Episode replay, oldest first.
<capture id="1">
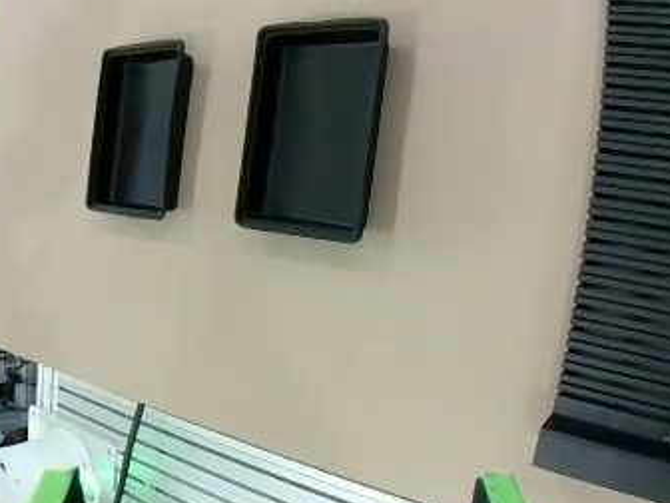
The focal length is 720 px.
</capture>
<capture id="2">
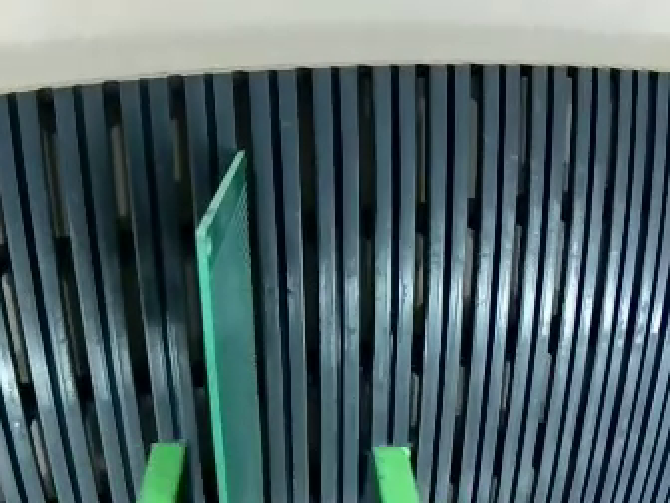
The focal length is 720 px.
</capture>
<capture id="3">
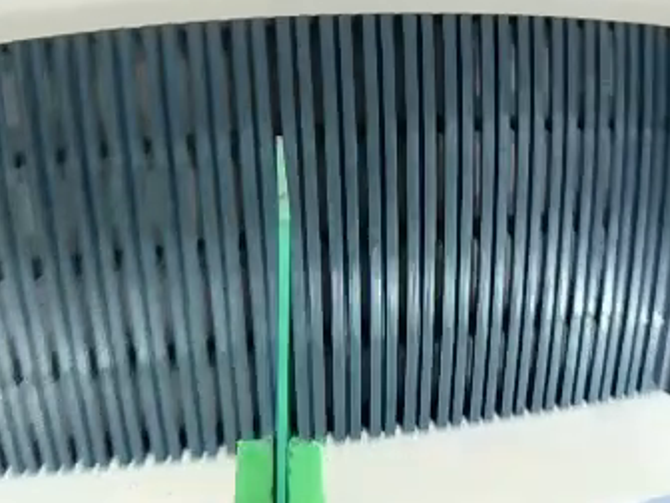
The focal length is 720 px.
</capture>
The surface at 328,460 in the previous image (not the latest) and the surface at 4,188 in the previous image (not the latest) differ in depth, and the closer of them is the surface at 4,188 in the previous image (not the latest).
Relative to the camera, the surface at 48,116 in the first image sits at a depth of 88.6 cm.
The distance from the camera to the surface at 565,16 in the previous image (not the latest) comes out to 21.3 cm.
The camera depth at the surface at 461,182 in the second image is 19.5 cm.
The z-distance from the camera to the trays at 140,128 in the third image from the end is 77.9 cm.
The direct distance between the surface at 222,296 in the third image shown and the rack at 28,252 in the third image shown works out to 7.6 cm.
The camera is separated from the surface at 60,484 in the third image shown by 30.1 cm.
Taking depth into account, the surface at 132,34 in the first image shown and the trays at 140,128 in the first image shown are 12.0 cm apart.
